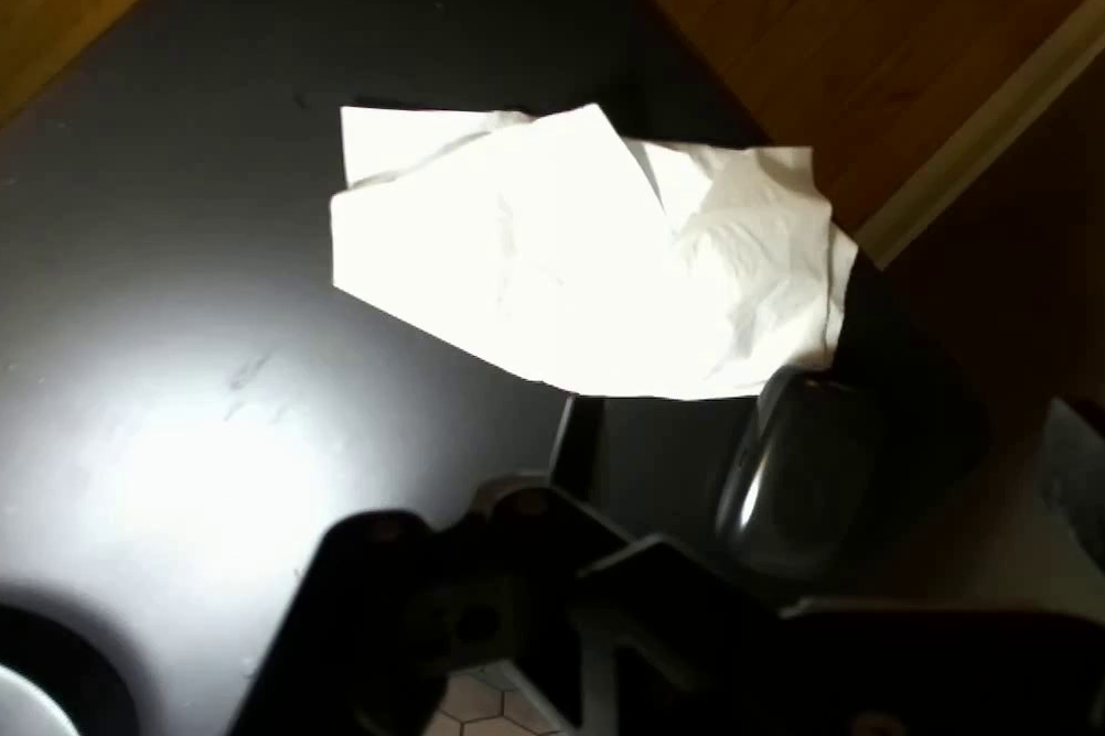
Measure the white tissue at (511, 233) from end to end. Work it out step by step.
Physical span ≈ 20.6 cm
Endpoints: (333, 197), (843, 301)
Span in pixels = sqrt((843 - 333)^2 + (301 - 197)^2) = 520 px
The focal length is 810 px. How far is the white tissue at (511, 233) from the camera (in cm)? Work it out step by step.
Depth = focal length * physical span / span in pixels = 810 * 20.6 / 520 = 32.1 cm
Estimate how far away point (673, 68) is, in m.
0.321
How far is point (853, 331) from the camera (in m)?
0.351
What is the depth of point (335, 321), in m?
0.313
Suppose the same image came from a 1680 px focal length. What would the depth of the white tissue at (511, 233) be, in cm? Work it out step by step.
Depth = focal length * physical span / span in pixels = 1680 * 20.6 / 520 = 66.6 cm
